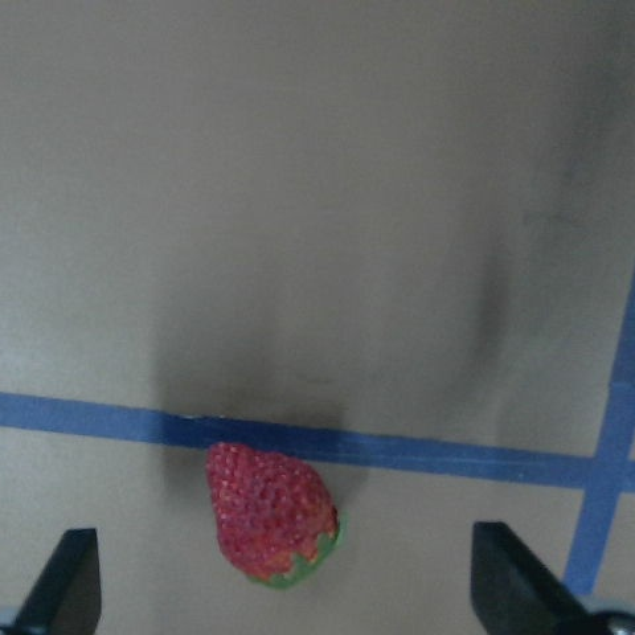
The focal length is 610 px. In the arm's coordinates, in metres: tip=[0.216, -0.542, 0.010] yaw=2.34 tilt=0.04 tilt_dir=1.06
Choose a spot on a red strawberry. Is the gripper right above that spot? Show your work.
Red strawberry: at (273, 503)
Spot straight below the gripper: (281, 540)
Offset right in the image ≈ -0.002 m
Offset up in the image ≈ 0.015 m
Image right, in the arm's axes = (cos(yaw), sin(yaw)) = (cos(2.34), sin(2.34)) = (-0.696, 0.718)
Image up, in the arm's axes = (-sin(yaw), cos(yaw)) = (-0.718, -0.696)
Move = offset right × image right + offset up × image up = -0.002 × (-0.696, 0.718) + 0.015 × (-0.718, -0.696) = (-0.009, -0.012) m
Goal = tip + move = (0.216, -0.542) + (-0.009, -0.012) = (0.207, -0.554) m
Distance to move = √((-0.009)² + (-0.012)²) = 0.015 m
Lined up (within 0.02 m)? 0.015 < 0.02, so yes
